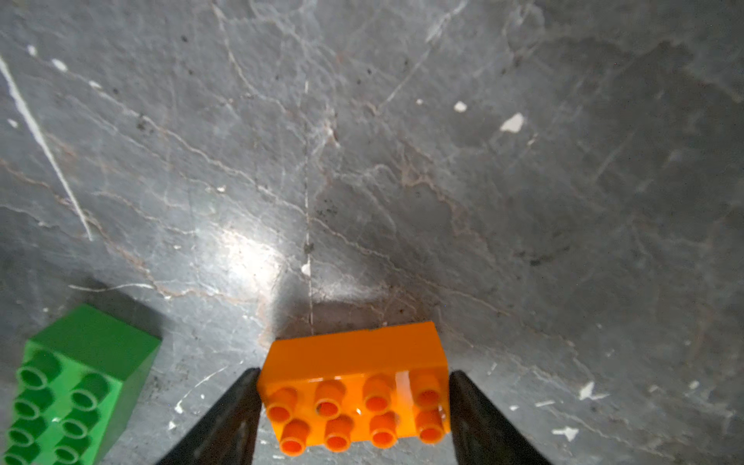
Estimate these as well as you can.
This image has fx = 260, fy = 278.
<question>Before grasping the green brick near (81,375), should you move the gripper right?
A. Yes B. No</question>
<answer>B.</answer>
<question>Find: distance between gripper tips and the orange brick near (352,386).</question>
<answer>0.4 inches</answer>
